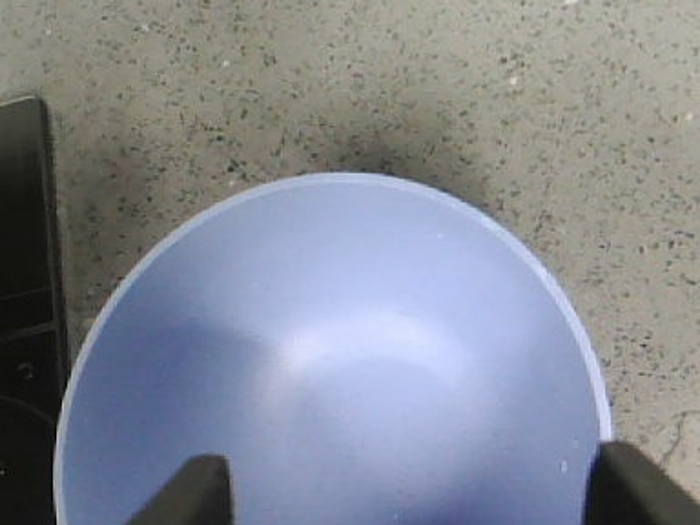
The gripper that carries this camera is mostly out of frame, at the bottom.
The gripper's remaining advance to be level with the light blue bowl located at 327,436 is 16.7 cm.
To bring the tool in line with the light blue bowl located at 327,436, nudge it left.
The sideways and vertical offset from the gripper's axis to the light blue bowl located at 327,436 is 2.8 cm left and 8.9 cm down.
